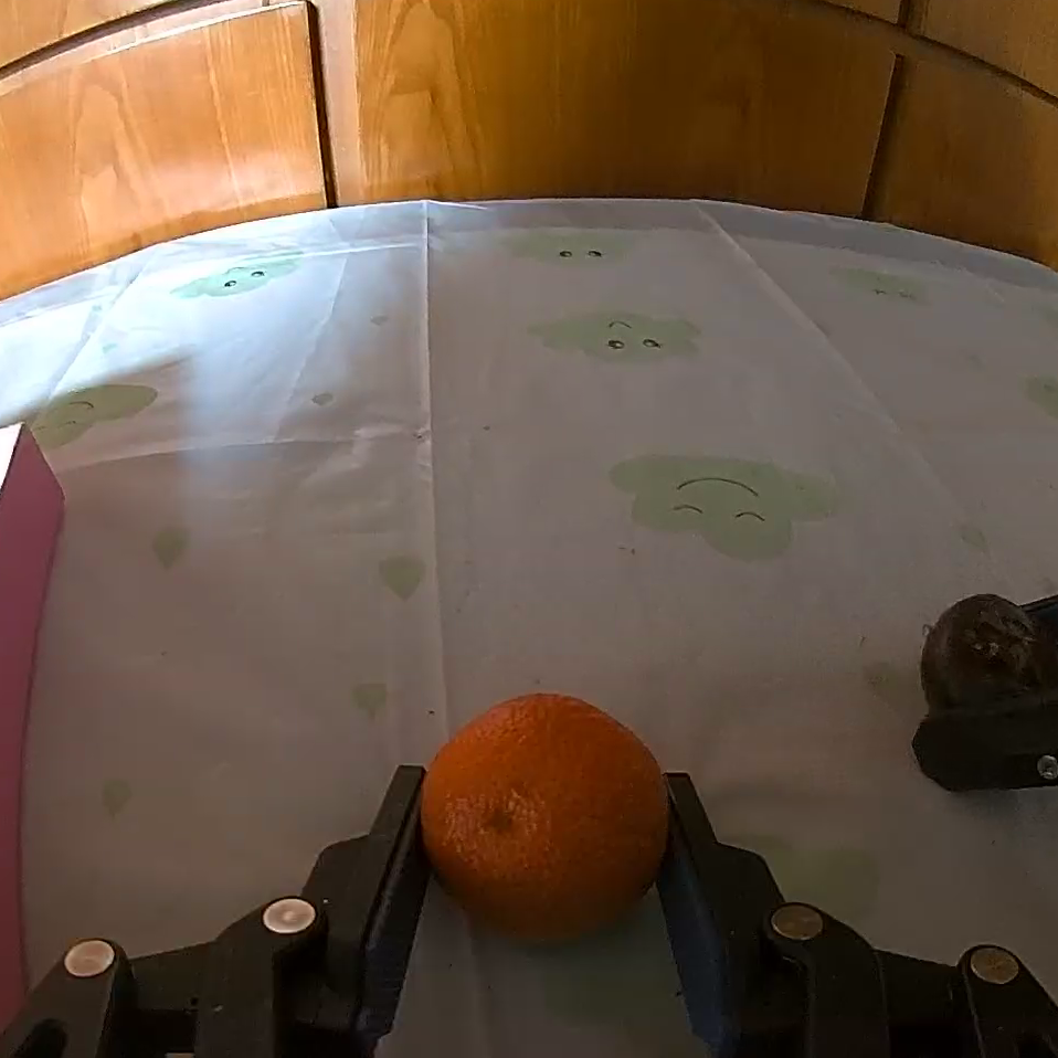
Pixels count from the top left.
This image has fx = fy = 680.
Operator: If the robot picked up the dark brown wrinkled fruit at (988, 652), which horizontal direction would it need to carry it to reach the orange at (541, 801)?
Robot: Left
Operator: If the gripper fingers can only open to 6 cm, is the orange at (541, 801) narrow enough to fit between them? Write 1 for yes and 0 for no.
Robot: 1
